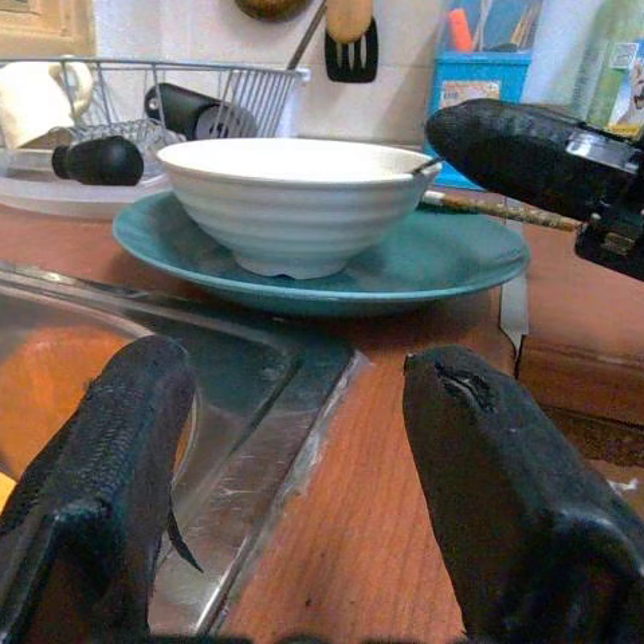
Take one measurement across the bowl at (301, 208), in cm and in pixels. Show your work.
True span ≈ 12.1 cm
Edge pixels: (185, 208), (413, 208)
Apparent span = 413 − 185 = 228 px
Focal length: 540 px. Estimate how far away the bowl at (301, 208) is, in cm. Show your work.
Distance from the camera = focal length × true span ÷ apparent span = 540 × 12.1 ÷ 228 = 28.7 cm
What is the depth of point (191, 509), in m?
0.159
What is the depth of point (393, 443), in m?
0.198
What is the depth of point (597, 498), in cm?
6.0
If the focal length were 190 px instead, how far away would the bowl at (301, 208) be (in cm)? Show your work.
Distance from the camera = focal length × true span ÷ apparent span = 190 × 12.1 ÷ 228 = 10.1 cm
